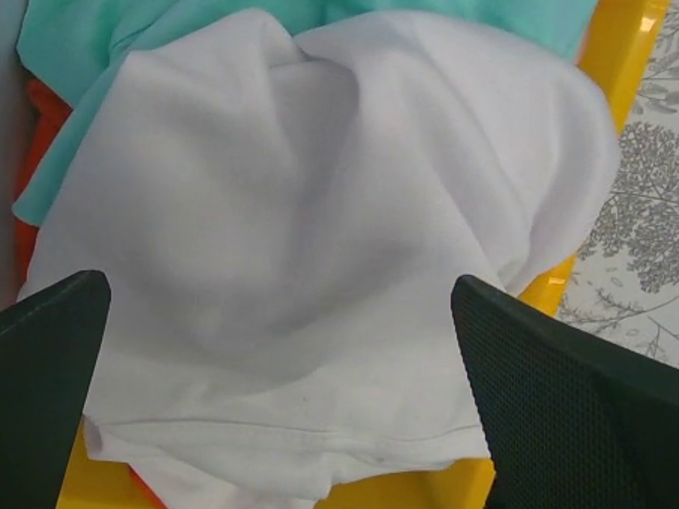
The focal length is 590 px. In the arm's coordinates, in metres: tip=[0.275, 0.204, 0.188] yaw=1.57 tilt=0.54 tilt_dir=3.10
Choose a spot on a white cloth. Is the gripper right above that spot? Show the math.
White cloth: at (281, 200)
Spot straight below the gripper: (274, 243)
Offset right in the picture ~ 0.002 m
Offset up in the picture ~ 0.014 m
Picture right, in the arm's axes = (cos(yaw), sin(yaw)) = (cos(1.57), sin(1.57)) = (0.001, 1.000)
Picture up, in the arm's axes = (-sin(yaw), cos(yaw)) = (-1.000, 0.001)
Move = offset right * picture right + offset up * picture up = 0.002 * (0.001, 1.000) + 0.014 * (-1.000, 0.001) = (-0.014, 0.002) m
New position = tip + move = (0.275, 0.204) + (-0.014, 0.002) = (0.261, 0.206) m
Distance to move = sqrt((-0.014)**2 + 0.002**2) = 0.014 m
Lined up (within 0.02 m)? 0.014 < 0.02, so yes
